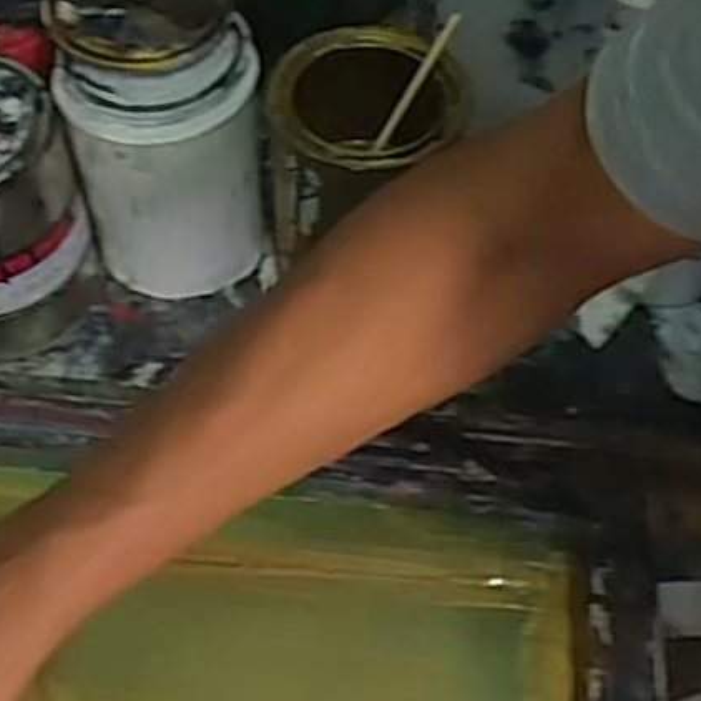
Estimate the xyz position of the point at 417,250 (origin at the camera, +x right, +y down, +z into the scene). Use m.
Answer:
(0.022, -0.034, 0.328)

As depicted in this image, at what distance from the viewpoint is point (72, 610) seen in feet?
1.123

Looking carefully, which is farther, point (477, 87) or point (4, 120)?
point (477, 87)

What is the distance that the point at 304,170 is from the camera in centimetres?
50.9

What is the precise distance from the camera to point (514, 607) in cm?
48.0

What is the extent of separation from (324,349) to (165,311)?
11.46 inches

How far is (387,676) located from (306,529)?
8.0cm

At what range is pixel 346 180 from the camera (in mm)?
503

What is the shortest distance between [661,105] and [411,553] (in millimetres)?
288

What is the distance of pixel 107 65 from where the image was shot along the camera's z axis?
0.502 m

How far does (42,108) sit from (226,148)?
0.328 feet

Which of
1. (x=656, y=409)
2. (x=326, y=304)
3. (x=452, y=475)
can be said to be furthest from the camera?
(x=656, y=409)

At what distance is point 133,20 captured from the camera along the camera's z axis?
0.512 meters

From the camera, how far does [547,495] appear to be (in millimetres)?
477

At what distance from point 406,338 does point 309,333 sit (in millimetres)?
34

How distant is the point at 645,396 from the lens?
0.580m

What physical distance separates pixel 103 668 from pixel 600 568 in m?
0.232

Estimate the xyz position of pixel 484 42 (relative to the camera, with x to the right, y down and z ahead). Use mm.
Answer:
(78, -179, 558)

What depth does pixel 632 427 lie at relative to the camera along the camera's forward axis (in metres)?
0.562

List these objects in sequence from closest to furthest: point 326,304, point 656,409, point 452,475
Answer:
point 326,304 < point 452,475 < point 656,409

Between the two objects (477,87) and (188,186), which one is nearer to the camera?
(188,186)

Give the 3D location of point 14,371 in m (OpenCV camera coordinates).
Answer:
(-0.202, 0.012, 0.586)

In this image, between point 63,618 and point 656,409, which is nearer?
point 63,618
